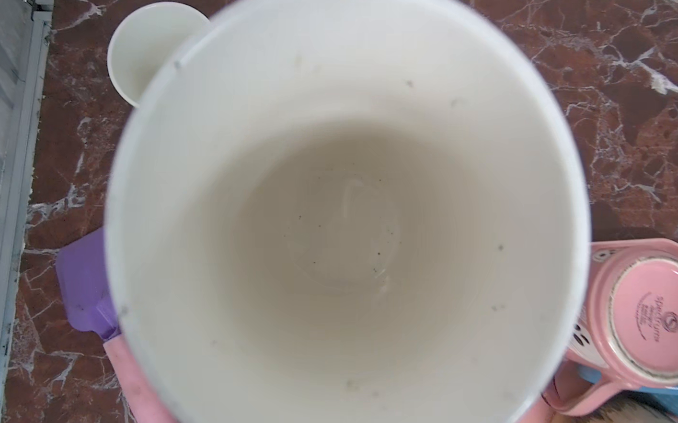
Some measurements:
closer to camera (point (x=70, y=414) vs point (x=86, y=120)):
point (x=70, y=414)
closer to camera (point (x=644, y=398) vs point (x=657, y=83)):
point (x=644, y=398)
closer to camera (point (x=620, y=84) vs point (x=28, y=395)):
point (x=28, y=395)
